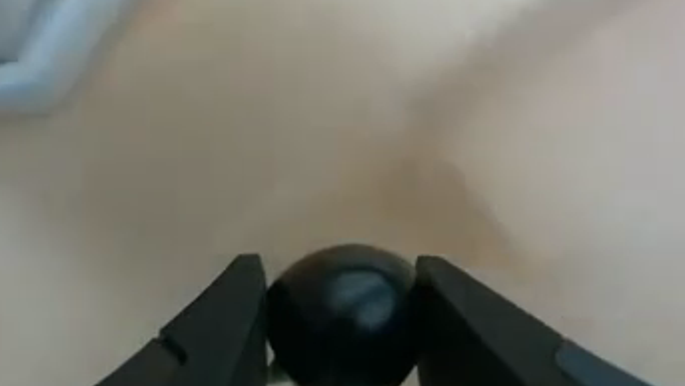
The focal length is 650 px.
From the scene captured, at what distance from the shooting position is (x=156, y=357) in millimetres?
69

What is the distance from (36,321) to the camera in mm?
147

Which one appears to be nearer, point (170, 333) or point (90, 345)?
point (170, 333)

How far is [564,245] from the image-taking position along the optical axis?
0.153m

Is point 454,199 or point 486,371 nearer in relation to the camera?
point 486,371

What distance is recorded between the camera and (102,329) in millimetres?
147

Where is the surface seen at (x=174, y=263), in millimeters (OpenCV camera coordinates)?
(-40, 16, 150)

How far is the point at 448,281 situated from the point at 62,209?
9.7 centimetres

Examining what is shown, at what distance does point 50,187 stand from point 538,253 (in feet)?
0.377

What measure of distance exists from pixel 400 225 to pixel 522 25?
0.179 ft

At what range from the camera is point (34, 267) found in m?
0.147

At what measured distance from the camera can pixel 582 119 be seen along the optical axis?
0.504ft

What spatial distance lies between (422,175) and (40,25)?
0.088m

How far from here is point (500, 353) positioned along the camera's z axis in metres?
0.073

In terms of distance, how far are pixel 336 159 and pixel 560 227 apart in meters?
0.053

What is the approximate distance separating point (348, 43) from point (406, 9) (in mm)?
16

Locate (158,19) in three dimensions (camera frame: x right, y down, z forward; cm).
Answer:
(-4.4, -4.1, 14.9)

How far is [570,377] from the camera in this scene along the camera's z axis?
0.225ft

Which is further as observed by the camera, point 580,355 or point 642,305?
point 642,305

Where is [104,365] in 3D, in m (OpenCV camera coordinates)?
(-0.055, 0.040, 0.147)

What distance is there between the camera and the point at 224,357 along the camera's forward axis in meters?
0.069
